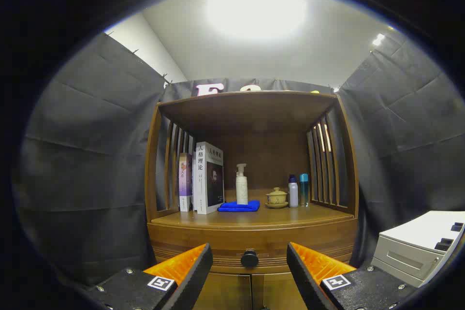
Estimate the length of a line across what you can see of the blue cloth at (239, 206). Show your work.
Real span ≈ 13.7 cm
Opposite edges: (220, 206), (259, 206)
Span in pixels = 259 - 220 = 39 px
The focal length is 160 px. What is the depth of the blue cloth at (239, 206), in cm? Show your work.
Distance = focal length × real span / span in pixels = 160 × 13.7 / 39 = 56.2 cm
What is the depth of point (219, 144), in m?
0.72
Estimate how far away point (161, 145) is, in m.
1.01
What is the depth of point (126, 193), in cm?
77.1
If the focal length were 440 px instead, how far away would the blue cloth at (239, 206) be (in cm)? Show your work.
Distance = focal length × real span / span in pixels = 440 × 13.7 / 39 = 154.6 cm
